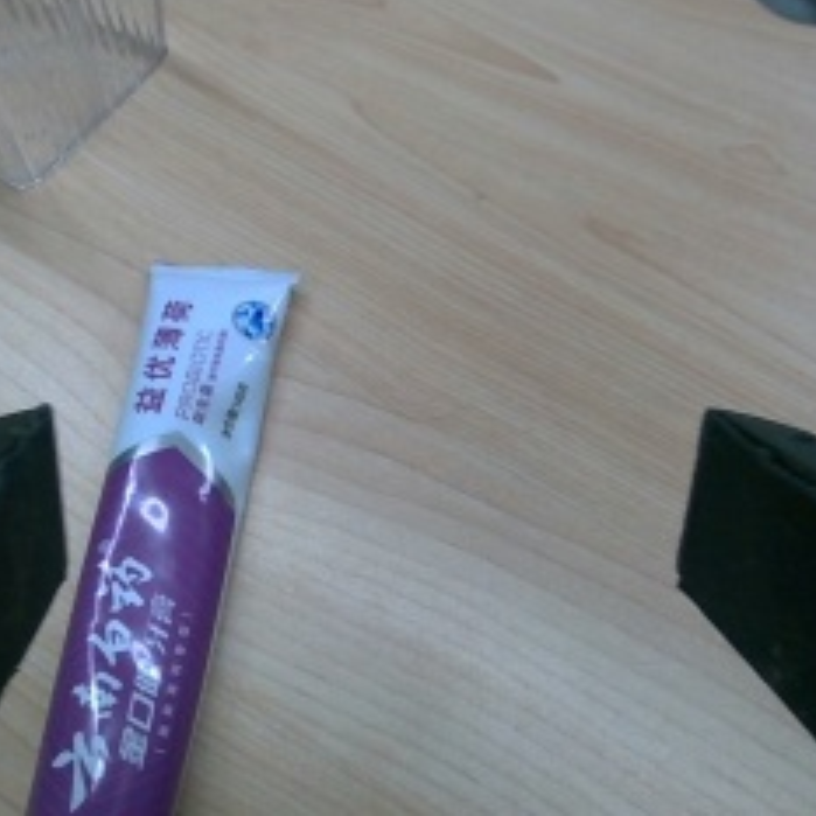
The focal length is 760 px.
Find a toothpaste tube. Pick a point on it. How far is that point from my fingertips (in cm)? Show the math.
Where the fingertips would meet: at (367, 439), depth ≈ 11.2 cm
Toothpaste tube: at (131, 681), depth ≈ 17.0 cm
Forward = object depth − fingertip depth = 17.0 − 11.2 = 5.8 cm
Right of the fingertips ≈ -4.8 cm
Down from the fingertips ≈ 5.8 cm
Total distance = √(forward² + right² + down²) = √(5.8² + (-4.8)² + 5.8²) = 9.5 cm
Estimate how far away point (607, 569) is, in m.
0.20
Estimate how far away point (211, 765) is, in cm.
18.3
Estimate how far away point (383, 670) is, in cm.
19.2
